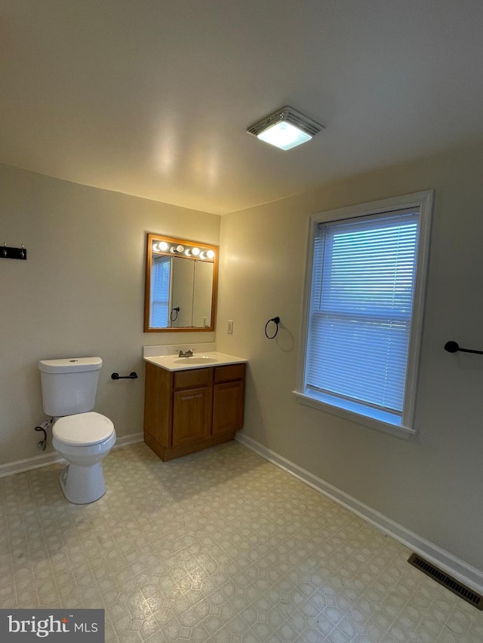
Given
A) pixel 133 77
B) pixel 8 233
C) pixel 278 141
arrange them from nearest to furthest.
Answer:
pixel 133 77, pixel 278 141, pixel 8 233

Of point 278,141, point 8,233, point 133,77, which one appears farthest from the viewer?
point 8,233

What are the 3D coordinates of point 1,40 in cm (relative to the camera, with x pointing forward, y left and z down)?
(109, 83, -98)

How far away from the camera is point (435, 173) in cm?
176

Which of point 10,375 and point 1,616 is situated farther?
point 10,375

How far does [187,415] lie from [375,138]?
2.34 m

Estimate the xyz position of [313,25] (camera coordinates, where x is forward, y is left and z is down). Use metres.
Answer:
(0.98, -0.22, -0.92)

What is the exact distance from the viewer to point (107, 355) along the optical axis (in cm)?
275

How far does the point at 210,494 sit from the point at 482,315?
80.2 inches

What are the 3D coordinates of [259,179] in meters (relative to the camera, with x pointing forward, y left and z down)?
(2.23, -0.13, -1.02)

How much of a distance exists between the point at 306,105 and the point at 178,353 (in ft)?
7.69

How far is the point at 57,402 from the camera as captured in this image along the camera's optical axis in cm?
235

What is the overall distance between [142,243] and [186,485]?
2.05m

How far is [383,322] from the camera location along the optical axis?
201 cm

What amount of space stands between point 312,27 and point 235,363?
2.35 metres

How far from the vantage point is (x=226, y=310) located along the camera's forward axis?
3.26 m

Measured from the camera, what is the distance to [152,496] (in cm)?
219

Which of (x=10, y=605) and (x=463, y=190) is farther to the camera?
(x=463, y=190)

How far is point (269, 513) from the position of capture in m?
2.08

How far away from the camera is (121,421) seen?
2.88 metres

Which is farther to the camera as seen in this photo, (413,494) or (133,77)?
(413,494)

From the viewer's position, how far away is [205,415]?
9.14 feet

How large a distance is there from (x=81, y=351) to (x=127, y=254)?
92cm
